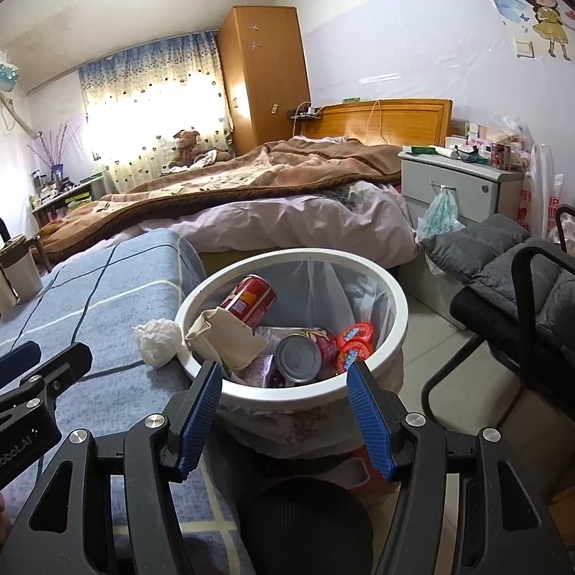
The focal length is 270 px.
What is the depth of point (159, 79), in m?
1.885
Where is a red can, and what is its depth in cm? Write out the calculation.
Location: (248, 302)
Edges: (235, 288), (266, 310)
Apparent size = √((266 - 235)² + (310 - 288)²) = 38 px
Real size ≈ 4.6 cm
Distance = focal length × real size / apparent size = 270 × 4.6 / 38 = 32.7 cm
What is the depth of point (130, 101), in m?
1.892
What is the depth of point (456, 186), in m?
0.651
